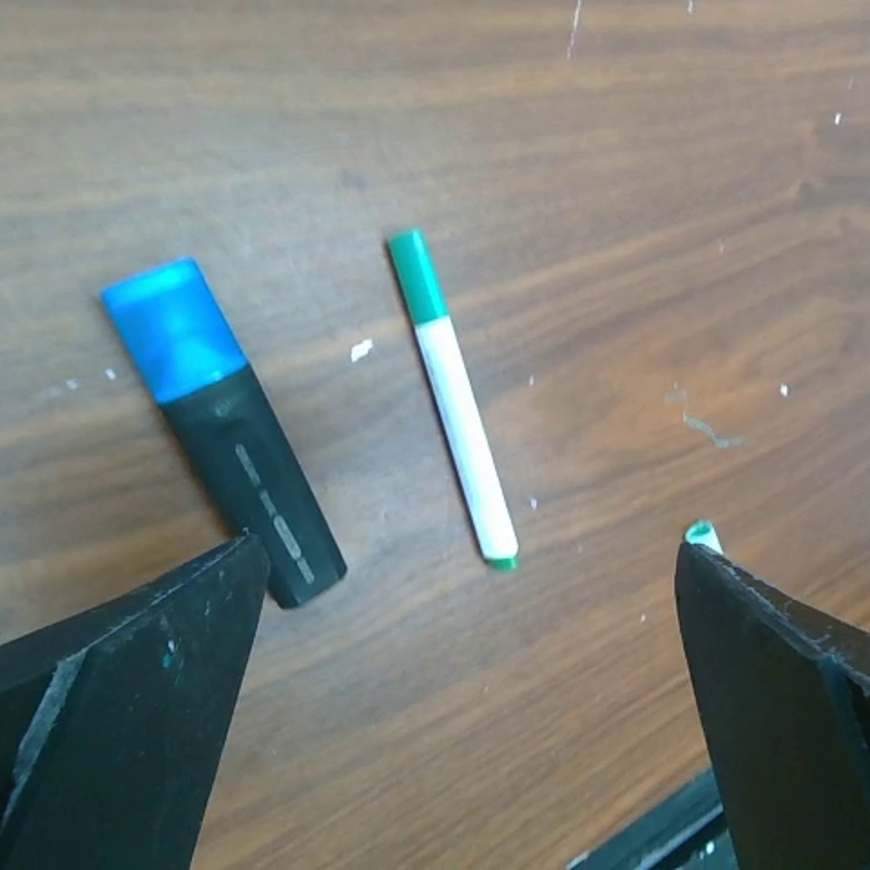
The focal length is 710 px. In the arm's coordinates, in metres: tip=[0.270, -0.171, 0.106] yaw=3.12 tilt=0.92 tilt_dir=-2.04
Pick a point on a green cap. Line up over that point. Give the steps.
Green cap: at (408, 245)
Spot straight below the gripper: (333, 505)
Error right in the image ~ 0.021 m
Error up in the image ~ 0.084 m
Image right, in the arm's axes = (cos(yaw), sin(yaw)) = (cos(3.12), sin(3.12)) = (-1.000, 0.022)
Image up, in the arm's axes = (-sin(yaw), cos(yaw)) = (-0.022, -1.000)
Move = error right * image right + error up * image up = 0.021 * (-1.000, 0.022) + 0.084 * (-0.022, -1.000) = (-0.023, -0.084) m
Goal = tip + move = (0.270, -0.171) + (-0.023, -0.084) = (0.247, -0.255) m
Length of the move = sqrt((-0.023)**2 + (-0.084)**2) = 0.087 m
Lined up before the move (within 0.02 m)? 0.087 >= 0.02, so no
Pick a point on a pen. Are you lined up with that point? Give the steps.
Pen: at (435, 336)
Spot straight below the gripper: (333, 505)
Error right in the image ~ 0.032 m
Error up in the image ~ 0.056 m
Image right, in the arm's axes = (cos(yaw), sin(yaw)) = (cos(3.12), sin(3.12)) = (-1.000, 0.022)
Image up, in the arm's axes = (-sin(yaw), cos(yaw)) = (-0.022, -1.000)
Move = error right * image right + error up * image up = 0.032 * (-1.000, 0.022) + 0.056 * (-0.022, -1.000) = (-0.033, -0.055) m
Goal = tip + move = (0.270, -0.171) + (-0.033, -0.055) = (0.237, -0.226) m
Length of the move = sqrt((-0.033)**2 + (-0.055)**2) = 0.064 m
Lined up (within 0.02 m)? 0.064 >= 0.02, so no
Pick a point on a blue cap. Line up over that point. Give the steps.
Blue cap: at (165, 316)
Spot straight below the gripper: (333, 505)
Error right in the image ~ -0.051 m
Error up in the image ~ 0.056 m
Image right, in the arm's axes = (cos(yaw), sin(yaw)) = (cos(3.12), sin(3.12)) = (-1.000, 0.022)
Image up, in the arm's axes = (-sin(yaw), cos(yaw)) = (-0.022, -1.000)
Move = error right * image right + error up * image up = -0.051 * (-1.000, 0.022) + 0.056 * (-0.022, -1.000) = (0.050, -0.057) m
Goal = tip + move = (0.270, -0.171) + (0.050, -0.057) = (0.320, -0.228) m
Length of the move = sqrt(0.050**2 + (-0.057)**2) = 0.076 m
Lined up before the move (within 0.02 m)? 0.076 >= 0.02, so no
